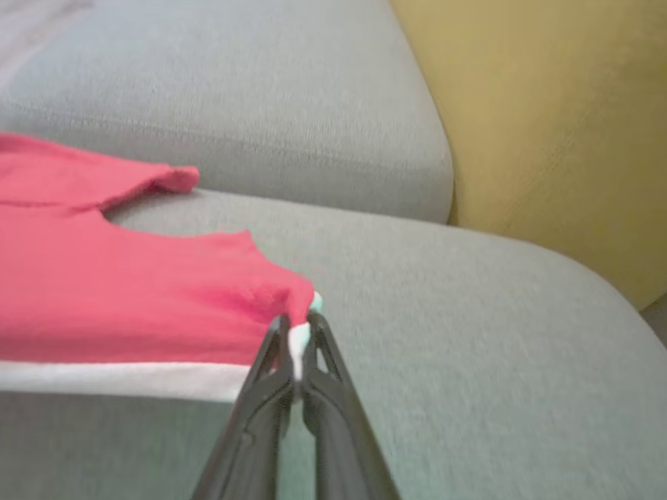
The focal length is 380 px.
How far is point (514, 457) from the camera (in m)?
0.186
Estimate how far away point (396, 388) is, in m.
0.197
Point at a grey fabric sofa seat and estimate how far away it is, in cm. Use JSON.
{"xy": [257, 85], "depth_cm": 43.6}
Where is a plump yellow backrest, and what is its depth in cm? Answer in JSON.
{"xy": [607, 88], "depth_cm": 31.6}
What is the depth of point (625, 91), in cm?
30.9
